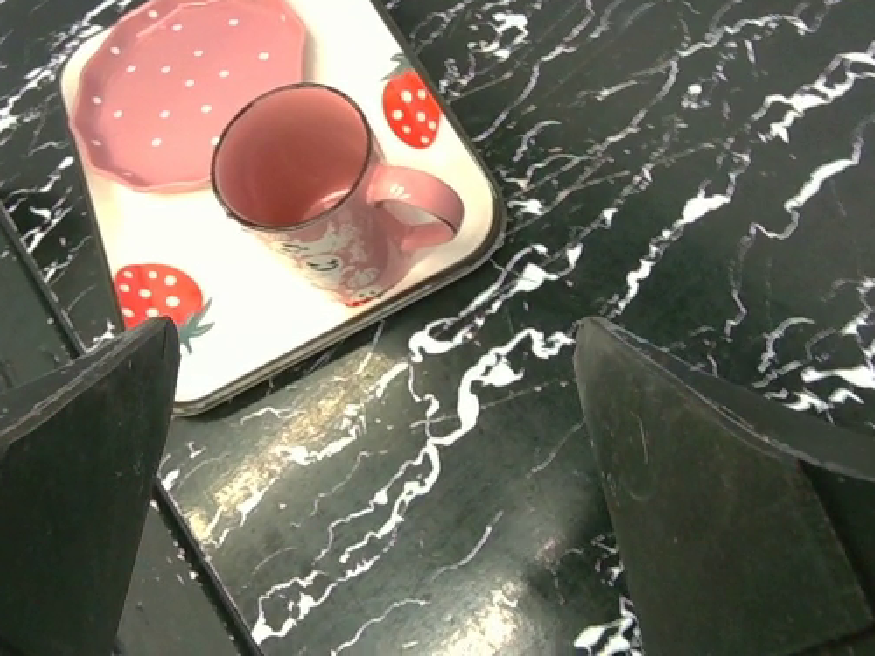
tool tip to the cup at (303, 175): 261 mm.
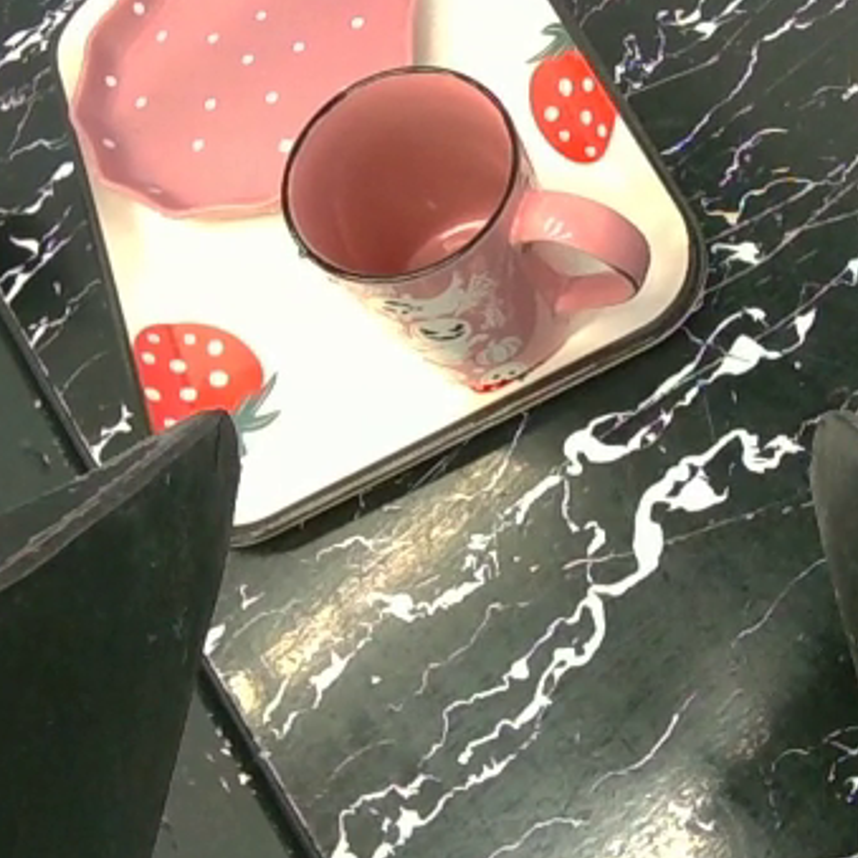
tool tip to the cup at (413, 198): 256 mm.
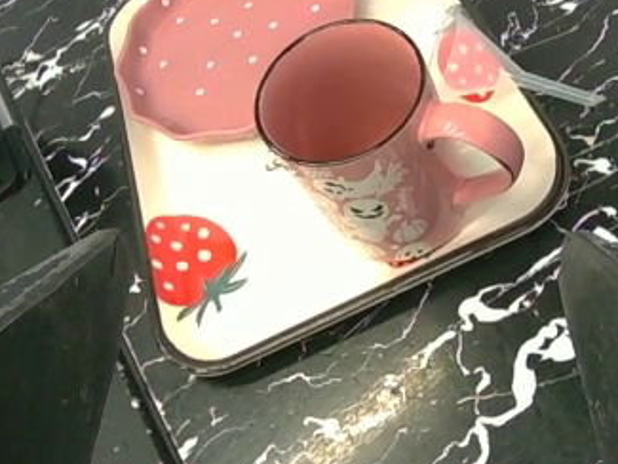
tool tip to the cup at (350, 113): 258 mm.
